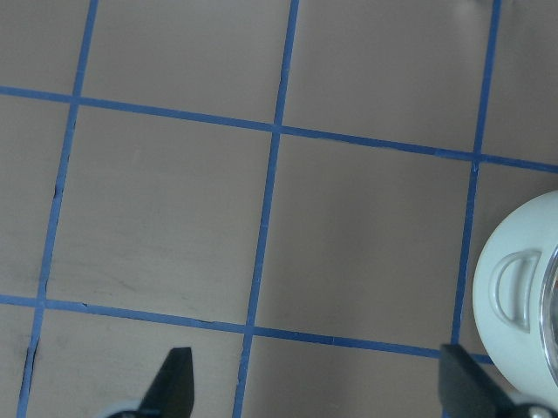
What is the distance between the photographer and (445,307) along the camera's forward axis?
0.48 m

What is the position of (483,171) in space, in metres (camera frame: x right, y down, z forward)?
(0.242, -0.044, 0.486)

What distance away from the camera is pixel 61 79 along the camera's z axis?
47.6 centimetres

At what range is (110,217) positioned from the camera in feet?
1.54

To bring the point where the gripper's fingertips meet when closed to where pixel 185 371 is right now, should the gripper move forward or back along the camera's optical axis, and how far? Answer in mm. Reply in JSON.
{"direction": "back", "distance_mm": 26}

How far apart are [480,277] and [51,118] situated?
52.6cm

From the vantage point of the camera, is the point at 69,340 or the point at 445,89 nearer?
the point at 69,340

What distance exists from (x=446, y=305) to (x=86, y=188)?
1.457 feet

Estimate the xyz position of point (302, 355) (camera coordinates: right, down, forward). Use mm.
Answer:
(22, 171, 467)

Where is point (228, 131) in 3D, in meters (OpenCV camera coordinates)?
(-0.064, -0.091, 0.479)

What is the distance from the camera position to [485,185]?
1.593 ft

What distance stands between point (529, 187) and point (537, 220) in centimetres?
11.5

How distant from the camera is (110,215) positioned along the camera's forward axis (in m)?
0.47

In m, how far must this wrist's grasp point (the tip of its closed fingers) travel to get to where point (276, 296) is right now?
0.31

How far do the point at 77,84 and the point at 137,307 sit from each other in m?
0.27

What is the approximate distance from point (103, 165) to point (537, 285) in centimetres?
46.4

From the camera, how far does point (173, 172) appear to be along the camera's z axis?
0.47 metres

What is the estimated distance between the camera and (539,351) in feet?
1.15

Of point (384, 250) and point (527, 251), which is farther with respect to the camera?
point (384, 250)

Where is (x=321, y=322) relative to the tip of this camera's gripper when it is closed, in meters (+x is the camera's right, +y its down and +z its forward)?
(0.033, 0.075, 0.309)

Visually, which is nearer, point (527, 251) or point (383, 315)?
point (527, 251)

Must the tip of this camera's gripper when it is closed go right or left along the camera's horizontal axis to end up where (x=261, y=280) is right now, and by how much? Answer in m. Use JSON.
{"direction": "left", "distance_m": 0.036}

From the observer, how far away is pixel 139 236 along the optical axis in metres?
0.47

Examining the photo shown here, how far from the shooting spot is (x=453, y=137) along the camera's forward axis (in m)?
0.49

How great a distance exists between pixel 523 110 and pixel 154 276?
48.6cm
